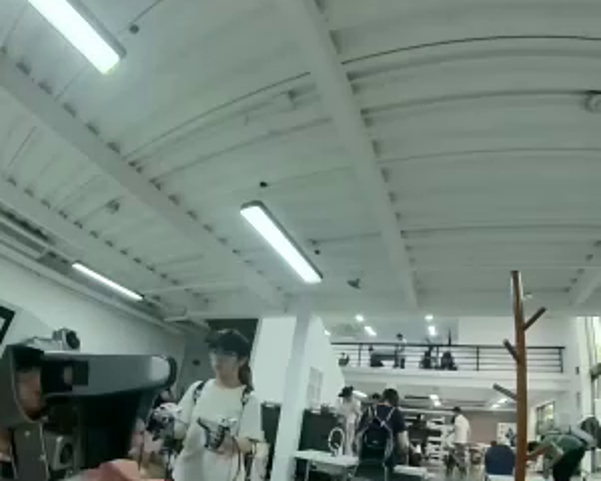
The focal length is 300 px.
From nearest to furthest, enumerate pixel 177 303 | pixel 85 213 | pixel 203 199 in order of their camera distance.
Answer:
pixel 203 199
pixel 85 213
pixel 177 303

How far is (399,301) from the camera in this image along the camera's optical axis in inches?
143.52

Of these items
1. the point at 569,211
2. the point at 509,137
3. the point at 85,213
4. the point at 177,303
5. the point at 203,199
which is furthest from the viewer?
the point at 177,303

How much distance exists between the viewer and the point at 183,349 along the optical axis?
5359mm

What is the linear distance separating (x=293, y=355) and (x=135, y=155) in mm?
2927

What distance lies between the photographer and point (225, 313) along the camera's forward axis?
4.66 metres

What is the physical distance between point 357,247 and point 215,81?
6.251 feet

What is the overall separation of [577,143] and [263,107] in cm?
195.7

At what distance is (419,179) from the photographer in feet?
7.04

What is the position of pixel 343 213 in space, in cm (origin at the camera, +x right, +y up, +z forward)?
(36.7, 24.0, 267.1)

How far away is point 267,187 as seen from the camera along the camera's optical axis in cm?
258.2

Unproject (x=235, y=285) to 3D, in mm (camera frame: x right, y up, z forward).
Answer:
(-924, -609, 4269)

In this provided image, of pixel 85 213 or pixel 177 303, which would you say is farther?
pixel 177 303

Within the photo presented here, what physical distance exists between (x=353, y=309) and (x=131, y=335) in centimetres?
406.7

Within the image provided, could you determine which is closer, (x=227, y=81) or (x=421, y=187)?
(x=227, y=81)

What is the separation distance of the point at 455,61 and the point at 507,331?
5.72 metres

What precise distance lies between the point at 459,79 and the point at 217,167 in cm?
179.7

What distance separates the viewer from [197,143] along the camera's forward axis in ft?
7.56

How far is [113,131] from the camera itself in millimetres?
2296

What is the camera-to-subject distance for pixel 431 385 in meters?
5.17

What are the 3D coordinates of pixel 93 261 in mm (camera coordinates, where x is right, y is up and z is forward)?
(-3062, -155, 4201)

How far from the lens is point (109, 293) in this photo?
4762 mm

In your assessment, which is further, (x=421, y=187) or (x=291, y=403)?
(x=291, y=403)
